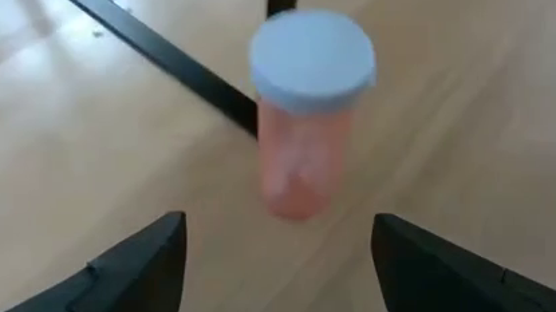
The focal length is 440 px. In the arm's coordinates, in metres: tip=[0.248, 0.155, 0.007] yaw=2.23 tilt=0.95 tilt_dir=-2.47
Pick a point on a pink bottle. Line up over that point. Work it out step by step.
Pink bottle: at (306, 115)
Where the gripper would land: (284, 264)
Gap right in the image ≈ 0.003 m
Gap up in the image ≈ 0.012 m
Image right, in the arm's axes = (cos(yaw), sin(yaw)) = (cos(2.23), sin(2.23)) = (-0.612, 0.790)
Image up, in the arm's axes = (-sin(yaw), cos(yaw)) = (-0.790, -0.612)
Move = gap right × image right + gap up × image up = 0.003 × (-0.612, 0.790) + 0.012 × (-0.790, -0.612) = (-0.011, -0.005) m
Target = tip + move = (0.248, 0.155) + (-0.011, -0.005) = (0.237, 0.150) m
Length of the move = √((-0.011)² + (-0.005)²) = 0.012 m
Lined up before moving (within 0.02 m)? 0.012 < 0.02, so yes
